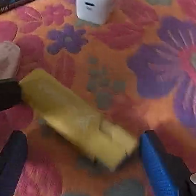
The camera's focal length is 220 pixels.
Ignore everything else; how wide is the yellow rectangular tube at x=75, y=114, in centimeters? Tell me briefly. Just about 2.3cm.
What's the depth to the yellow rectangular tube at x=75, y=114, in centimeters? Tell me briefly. I'd estimate 11.8cm.
